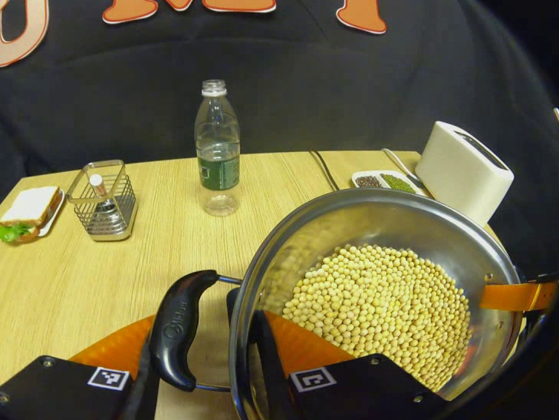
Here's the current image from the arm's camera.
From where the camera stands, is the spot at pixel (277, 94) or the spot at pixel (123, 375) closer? spot at pixel (123, 375)
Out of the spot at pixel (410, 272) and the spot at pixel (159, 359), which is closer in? spot at pixel (159, 359)
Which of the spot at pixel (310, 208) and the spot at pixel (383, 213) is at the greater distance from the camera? spot at pixel (383, 213)
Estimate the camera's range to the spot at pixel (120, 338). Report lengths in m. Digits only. 0.085
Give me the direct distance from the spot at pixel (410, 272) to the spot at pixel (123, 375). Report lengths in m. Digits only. 0.234
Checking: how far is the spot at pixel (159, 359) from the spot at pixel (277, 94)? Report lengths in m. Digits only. 0.562
